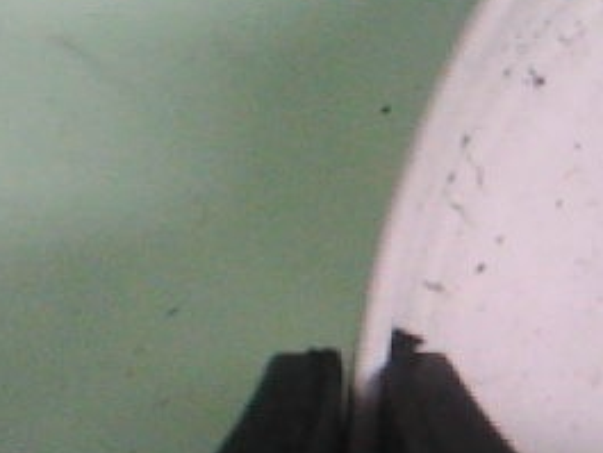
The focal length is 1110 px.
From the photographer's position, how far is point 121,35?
0.232 m

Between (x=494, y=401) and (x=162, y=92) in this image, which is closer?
(x=494, y=401)

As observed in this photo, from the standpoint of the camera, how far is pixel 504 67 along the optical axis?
0.147 metres

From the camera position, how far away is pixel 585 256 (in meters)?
0.153

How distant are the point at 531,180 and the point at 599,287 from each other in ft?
0.061

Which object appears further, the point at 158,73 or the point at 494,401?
the point at 158,73

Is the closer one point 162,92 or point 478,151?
point 478,151

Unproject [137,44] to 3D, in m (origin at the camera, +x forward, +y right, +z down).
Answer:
(0.234, -0.034, -0.038)

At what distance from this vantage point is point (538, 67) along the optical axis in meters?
0.151

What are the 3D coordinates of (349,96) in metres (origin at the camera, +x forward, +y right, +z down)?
(0.254, 0.011, -0.030)

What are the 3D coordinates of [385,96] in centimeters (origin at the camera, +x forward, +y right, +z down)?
(25.8, 2.0, -3.0)

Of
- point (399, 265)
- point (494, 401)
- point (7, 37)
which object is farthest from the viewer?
point (7, 37)

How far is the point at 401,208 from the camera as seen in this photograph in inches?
4.87

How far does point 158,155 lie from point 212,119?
0.016 metres

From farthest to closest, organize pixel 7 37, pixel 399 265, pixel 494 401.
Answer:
pixel 7 37 > pixel 494 401 > pixel 399 265

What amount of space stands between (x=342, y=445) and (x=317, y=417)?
1.1 centimetres

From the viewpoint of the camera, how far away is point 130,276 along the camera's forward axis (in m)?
0.222

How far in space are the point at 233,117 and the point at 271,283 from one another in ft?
0.121

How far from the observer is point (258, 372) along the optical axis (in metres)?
0.230

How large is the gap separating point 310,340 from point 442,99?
11.8 centimetres

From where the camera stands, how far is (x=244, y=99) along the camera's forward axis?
0.243m

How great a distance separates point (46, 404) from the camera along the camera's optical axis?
0.209 metres

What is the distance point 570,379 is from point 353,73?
12.2cm
